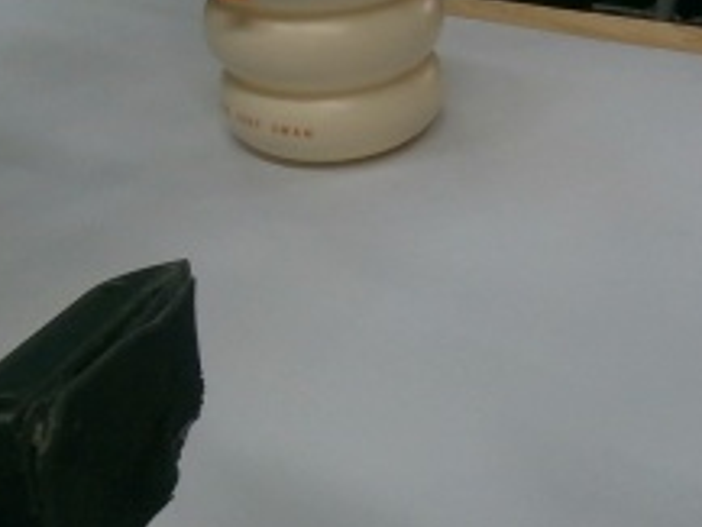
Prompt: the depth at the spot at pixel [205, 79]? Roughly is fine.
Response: Around 39 centimetres.

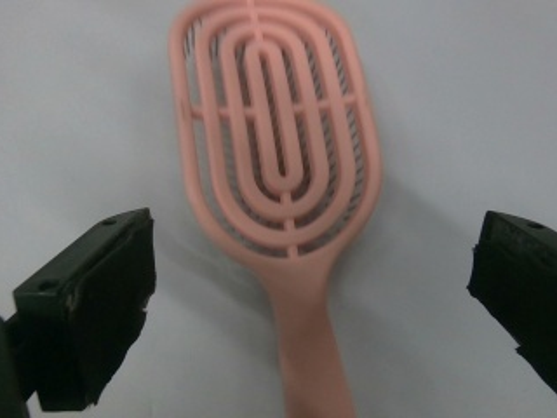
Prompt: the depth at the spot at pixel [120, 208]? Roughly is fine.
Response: Around 16 centimetres.

